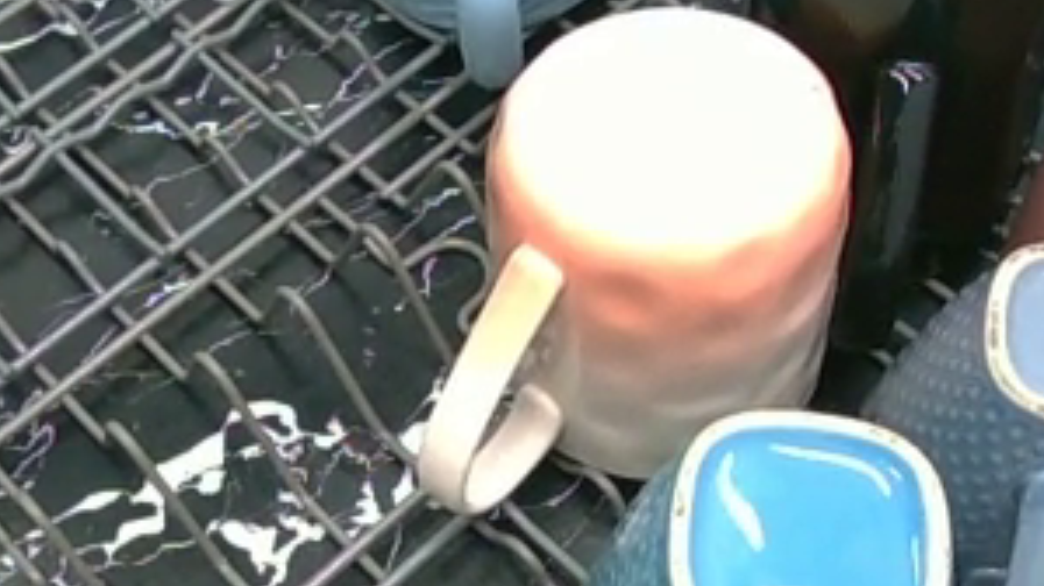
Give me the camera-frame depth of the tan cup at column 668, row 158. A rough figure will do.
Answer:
The tan cup at column 668, row 158 sits about 30 cm away.
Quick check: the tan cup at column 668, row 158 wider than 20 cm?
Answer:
No.
